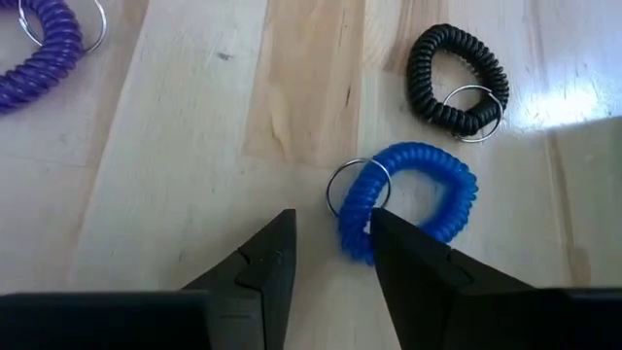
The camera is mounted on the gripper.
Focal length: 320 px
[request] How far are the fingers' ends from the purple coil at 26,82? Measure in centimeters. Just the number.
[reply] 11.0
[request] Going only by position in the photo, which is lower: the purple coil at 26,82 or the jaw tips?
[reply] the jaw tips
